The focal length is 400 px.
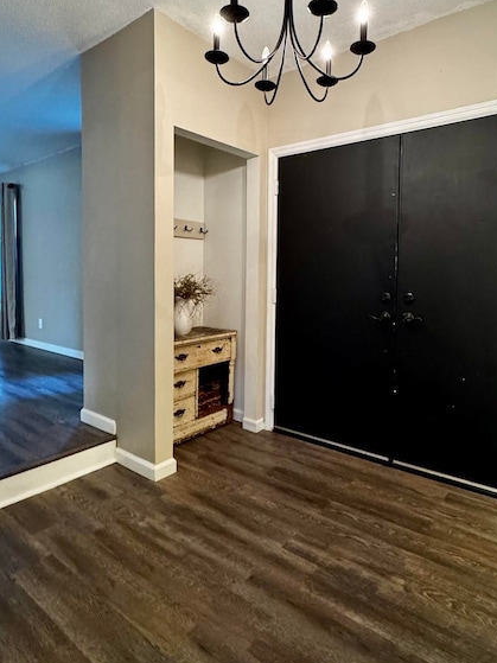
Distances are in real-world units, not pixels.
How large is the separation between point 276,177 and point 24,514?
2.59 meters

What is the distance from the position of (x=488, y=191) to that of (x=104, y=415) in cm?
280

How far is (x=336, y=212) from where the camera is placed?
2671 mm

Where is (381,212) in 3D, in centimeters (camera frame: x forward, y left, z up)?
(247, -87, 78)

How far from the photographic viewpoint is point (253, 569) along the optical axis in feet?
5.94

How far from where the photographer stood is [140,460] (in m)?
2.67

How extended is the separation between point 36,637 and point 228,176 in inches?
117

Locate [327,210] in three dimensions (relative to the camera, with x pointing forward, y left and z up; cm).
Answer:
(271, -57, 86)

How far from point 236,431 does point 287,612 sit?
174 cm

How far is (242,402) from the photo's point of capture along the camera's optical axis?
342 centimetres

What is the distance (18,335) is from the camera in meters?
6.26

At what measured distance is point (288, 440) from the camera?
3.09 meters

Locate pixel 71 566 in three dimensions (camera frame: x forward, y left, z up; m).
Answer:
(1.90, 0.73, -0.98)

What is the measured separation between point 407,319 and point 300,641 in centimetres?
169

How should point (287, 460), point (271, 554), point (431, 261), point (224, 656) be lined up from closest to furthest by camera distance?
point (224, 656) < point (271, 554) < point (431, 261) < point (287, 460)

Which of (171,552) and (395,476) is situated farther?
(395,476)

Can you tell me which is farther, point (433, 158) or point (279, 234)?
point (279, 234)

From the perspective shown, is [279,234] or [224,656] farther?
[279,234]

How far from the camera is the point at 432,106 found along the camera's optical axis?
2187 mm

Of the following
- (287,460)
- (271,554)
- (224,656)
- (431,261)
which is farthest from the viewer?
(287,460)

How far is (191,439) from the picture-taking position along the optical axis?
10.3ft

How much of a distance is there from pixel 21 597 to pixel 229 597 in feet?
2.62

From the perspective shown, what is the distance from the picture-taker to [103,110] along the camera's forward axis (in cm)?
262
